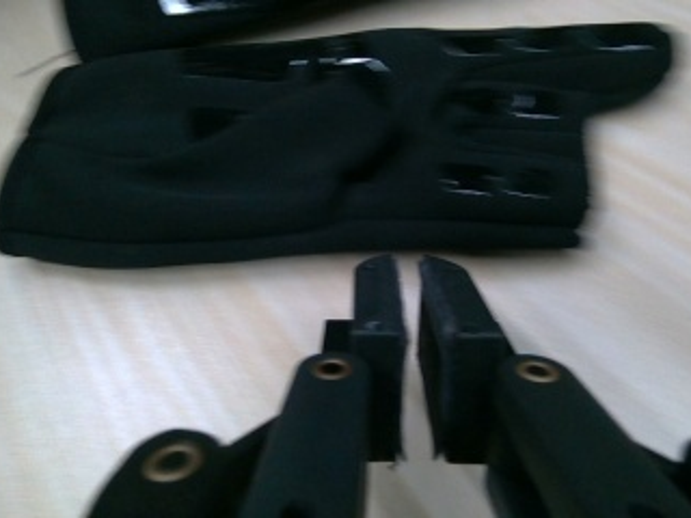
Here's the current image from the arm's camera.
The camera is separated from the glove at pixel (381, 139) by 0.14 metres.
